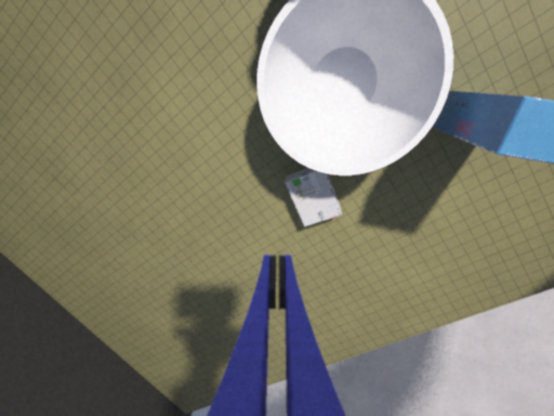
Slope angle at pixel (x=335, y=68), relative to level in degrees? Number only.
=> 0
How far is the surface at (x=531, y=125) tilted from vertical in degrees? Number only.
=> 90
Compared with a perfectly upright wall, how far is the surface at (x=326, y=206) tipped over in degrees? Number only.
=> 90
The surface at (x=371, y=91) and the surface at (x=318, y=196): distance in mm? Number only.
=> 106
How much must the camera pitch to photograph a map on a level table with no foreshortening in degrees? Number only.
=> 26
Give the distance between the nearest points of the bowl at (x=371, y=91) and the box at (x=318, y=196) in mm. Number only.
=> 22
